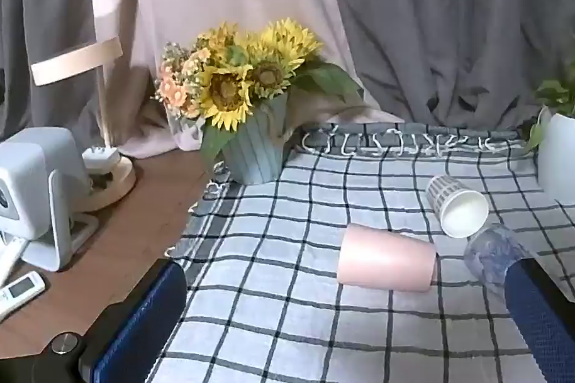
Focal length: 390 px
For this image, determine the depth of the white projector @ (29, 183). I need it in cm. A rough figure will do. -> ~39cm
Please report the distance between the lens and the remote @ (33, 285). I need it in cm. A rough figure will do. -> ~40cm
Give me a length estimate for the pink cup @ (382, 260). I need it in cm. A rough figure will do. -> ~11cm
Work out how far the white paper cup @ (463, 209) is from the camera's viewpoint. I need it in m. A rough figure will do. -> ~0.51m
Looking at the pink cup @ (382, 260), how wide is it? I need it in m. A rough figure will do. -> ~0.07m
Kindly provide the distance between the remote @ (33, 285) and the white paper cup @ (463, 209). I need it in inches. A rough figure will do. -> ~25in
